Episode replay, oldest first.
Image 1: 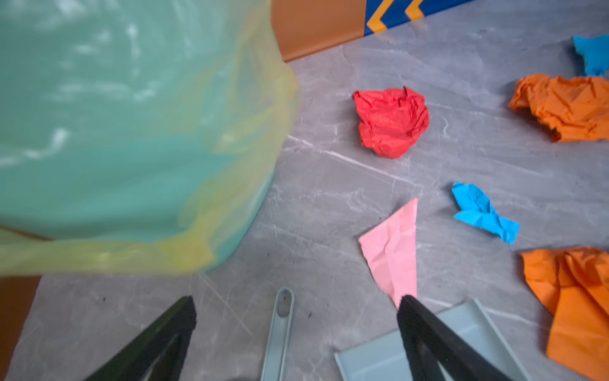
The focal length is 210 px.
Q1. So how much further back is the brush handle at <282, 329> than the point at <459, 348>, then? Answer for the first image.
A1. about 14.2 cm

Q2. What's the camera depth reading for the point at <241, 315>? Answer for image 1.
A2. about 21.7 cm

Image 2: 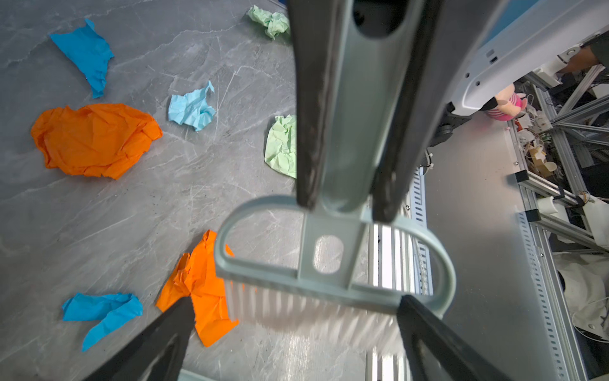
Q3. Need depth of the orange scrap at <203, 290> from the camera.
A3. about 24.8 cm

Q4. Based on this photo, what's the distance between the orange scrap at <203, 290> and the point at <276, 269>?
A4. about 19.2 cm

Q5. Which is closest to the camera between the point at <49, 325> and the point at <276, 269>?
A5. the point at <276, 269>

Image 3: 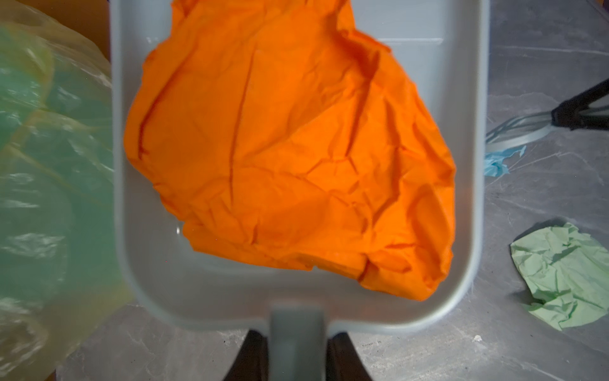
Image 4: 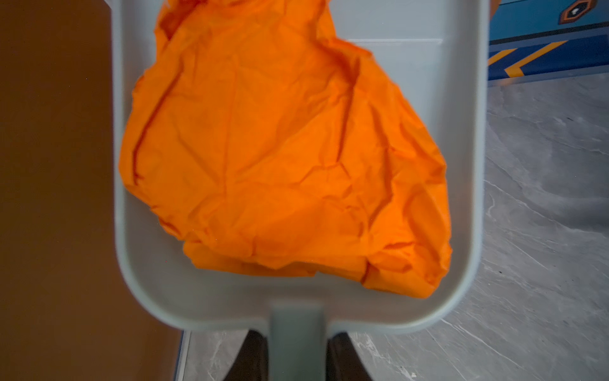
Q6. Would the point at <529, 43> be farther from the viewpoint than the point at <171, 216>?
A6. yes

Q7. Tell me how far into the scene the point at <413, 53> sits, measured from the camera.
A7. about 9.2 cm

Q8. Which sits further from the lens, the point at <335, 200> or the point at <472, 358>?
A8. the point at <472, 358>

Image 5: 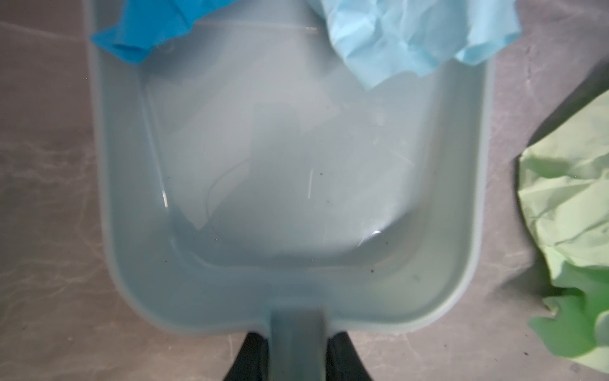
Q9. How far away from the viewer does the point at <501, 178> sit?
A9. about 10.1 cm

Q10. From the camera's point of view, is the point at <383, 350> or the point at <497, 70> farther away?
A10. the point at <383, 350>

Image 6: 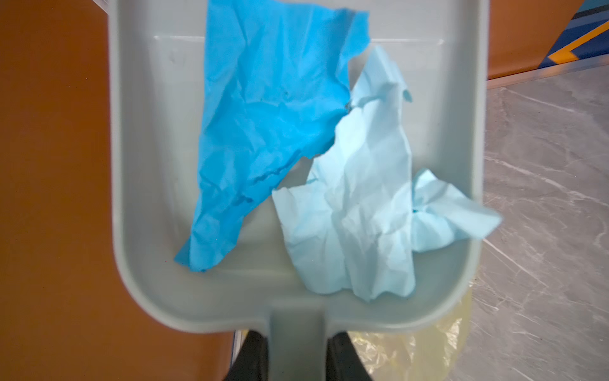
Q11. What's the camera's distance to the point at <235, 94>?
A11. about 7.8 cm

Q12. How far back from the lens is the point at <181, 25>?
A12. about 8.1 cm

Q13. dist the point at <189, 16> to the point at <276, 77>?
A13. about 4.0 cm

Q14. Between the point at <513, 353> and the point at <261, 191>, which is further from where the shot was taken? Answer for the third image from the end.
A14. the point at <513, 353>

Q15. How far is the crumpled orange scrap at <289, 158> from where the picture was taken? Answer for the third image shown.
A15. about 7.7 cm

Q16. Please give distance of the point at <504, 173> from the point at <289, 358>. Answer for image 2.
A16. about 72.5 cm

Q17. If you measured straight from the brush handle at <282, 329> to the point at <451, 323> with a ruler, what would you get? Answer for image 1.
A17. about 15.1 cm

